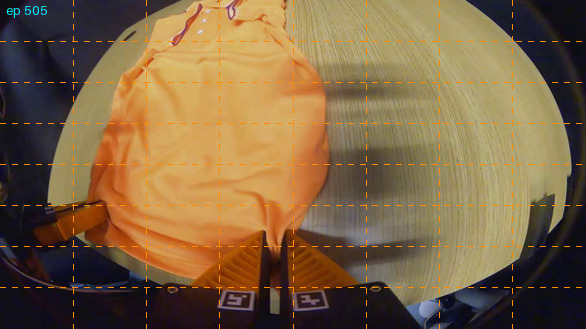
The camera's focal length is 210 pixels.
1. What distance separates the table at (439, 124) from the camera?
0.137 metres
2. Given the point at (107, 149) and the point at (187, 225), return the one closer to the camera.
the point at (187, 225)
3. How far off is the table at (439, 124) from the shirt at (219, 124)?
0.185 metres
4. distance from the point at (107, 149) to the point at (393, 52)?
0.350 metres
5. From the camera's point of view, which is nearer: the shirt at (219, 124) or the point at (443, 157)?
the point at (443, 157)
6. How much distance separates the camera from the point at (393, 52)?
0.165 metres
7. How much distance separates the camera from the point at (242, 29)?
0.209 metres
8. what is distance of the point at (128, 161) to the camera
0.173 metres
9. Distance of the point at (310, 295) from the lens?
0.067 metres
